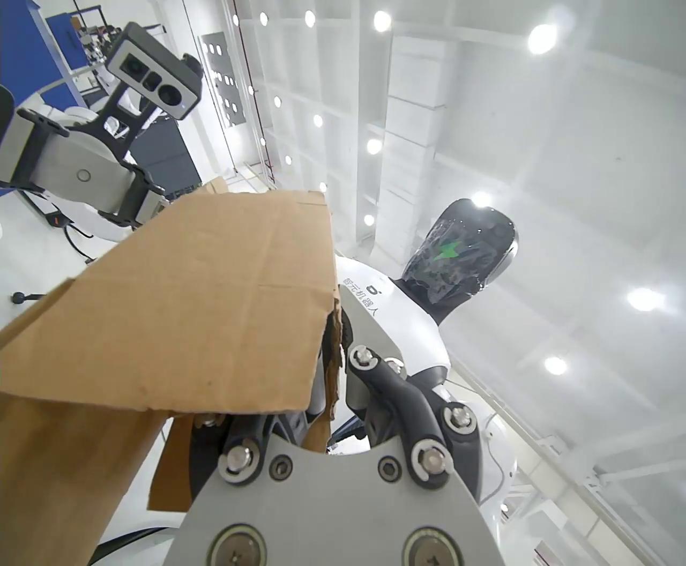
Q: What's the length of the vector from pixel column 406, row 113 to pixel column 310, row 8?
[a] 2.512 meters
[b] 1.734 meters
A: [a] 2.512 meters
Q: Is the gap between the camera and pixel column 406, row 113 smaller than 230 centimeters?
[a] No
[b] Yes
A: [a] No
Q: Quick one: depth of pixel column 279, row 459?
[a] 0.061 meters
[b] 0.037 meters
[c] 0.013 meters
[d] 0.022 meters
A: [a] 0.061 meters
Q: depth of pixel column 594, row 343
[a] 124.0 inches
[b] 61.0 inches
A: [a] 124.0 inches
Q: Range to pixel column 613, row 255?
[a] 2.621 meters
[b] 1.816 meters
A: [a] 2.621 meters
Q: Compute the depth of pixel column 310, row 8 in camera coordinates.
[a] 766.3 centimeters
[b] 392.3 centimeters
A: [b] 392.3 centimeters
